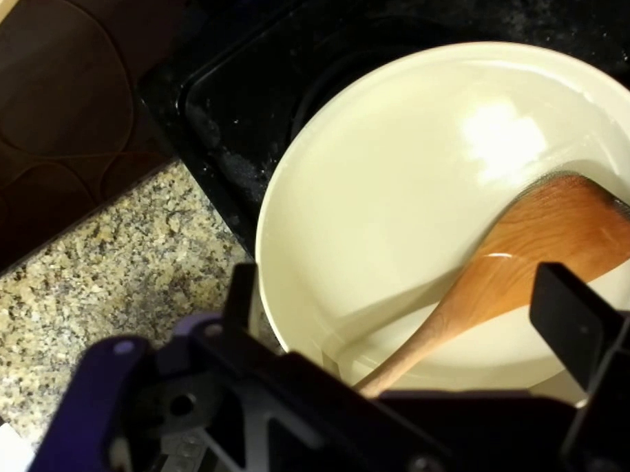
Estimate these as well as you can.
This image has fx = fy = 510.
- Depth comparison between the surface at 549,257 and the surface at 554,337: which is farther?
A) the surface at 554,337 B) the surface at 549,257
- B
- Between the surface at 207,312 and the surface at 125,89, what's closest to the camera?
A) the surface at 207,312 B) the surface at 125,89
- A
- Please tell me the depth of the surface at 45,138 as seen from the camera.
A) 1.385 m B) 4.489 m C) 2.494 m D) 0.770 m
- A
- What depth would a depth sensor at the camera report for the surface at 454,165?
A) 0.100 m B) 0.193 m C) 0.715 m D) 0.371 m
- D
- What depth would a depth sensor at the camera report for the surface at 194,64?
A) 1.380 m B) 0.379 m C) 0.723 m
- B
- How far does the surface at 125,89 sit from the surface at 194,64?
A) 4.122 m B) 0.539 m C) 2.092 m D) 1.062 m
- D
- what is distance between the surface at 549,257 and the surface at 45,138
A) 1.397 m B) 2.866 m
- A
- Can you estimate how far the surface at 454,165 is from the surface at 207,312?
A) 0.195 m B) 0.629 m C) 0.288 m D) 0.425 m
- C
